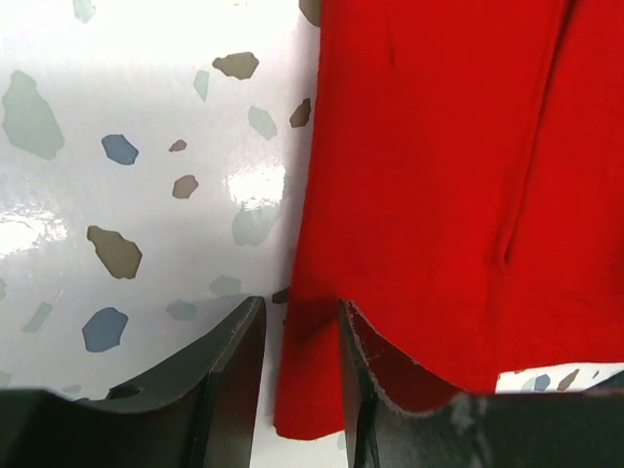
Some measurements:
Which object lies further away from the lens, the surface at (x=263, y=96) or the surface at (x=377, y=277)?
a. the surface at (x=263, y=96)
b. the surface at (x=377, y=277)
b. the surface at (x=377, y=277)
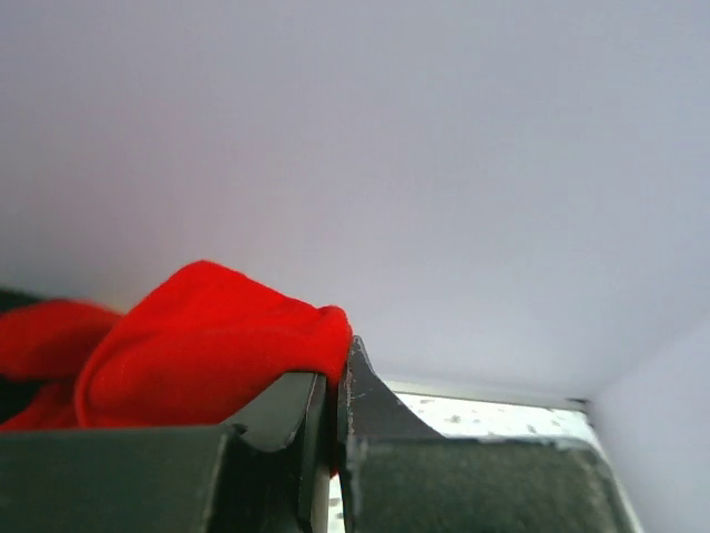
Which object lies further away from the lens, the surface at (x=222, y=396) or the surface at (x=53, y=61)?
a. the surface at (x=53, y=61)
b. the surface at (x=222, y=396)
a. the surface at (x=53, y=61)
